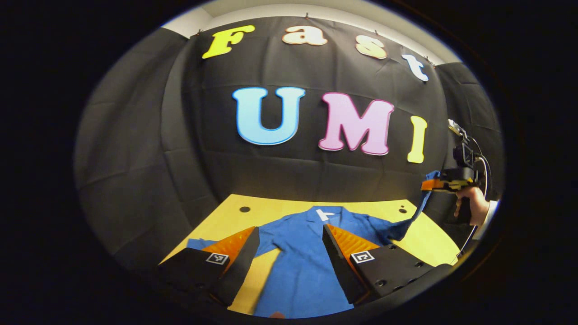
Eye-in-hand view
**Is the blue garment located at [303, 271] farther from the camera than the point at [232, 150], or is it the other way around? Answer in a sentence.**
Of the blue garment located at [303, 271] and the point at [232, 150], the one with the larger depth is the point at [232, 150].

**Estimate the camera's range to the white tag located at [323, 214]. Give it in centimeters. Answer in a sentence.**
The white tag located at [323, 214] appears at a camera distance of 65.1 cm.

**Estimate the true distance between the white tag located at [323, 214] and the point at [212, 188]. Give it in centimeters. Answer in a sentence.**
Measured point to point, the white tag located at [323, 214] and the point at [212, 188] are 68.9 cm apart.

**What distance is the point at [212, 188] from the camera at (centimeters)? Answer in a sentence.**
The point at [212, 188] is at a depth of 82.5 cm.

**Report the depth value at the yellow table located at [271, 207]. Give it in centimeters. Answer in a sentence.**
Looking through the camera, the yellow table located at [271, 207] is about 68.5 cm away.

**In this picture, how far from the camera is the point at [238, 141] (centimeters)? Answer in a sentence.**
Measured from the camera, the point at [238, 141] is 69.7 cm away.

